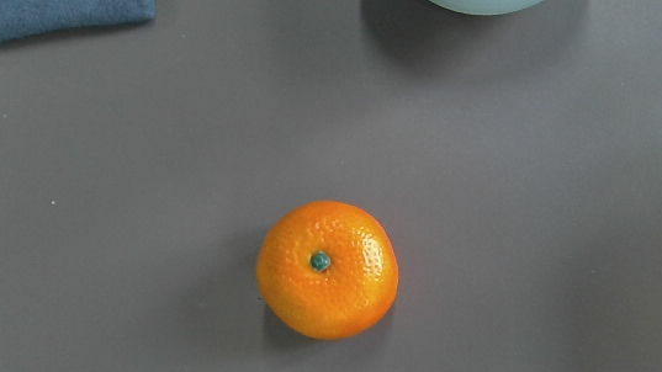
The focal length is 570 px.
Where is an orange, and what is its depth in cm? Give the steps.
Pixel: (327, 260)
Endpoints: (279, 220), (378, 320)
Apparent size = sqrt((378 - 279)^2 + (320 - 220)^2) = 141 px
Real size: about 6.9 cm
Distance from the camera = focal length * real size / apparent size = 570 * 6.9 / 141 = 27.9 cm
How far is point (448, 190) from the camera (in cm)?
32.7
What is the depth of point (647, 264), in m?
0.311
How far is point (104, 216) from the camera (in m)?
0.341
